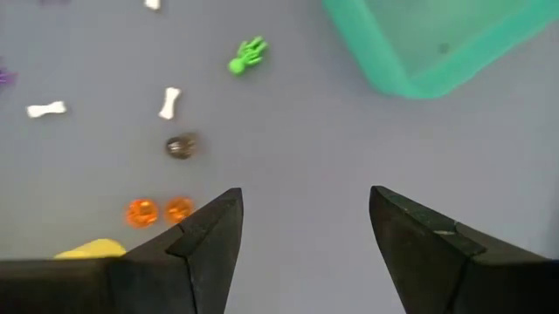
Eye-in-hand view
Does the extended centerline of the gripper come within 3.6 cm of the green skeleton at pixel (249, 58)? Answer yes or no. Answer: No
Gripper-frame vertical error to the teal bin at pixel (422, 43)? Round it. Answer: Up 6 cm
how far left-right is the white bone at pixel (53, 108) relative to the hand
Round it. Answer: Left 19 cm
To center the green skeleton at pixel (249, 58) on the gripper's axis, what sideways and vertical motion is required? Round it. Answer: Left 3 cm and up 5 cm
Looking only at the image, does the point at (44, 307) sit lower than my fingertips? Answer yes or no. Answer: Yes
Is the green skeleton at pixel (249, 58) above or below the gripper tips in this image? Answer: Above
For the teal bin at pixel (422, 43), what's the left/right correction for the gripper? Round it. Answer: Right 11 cm
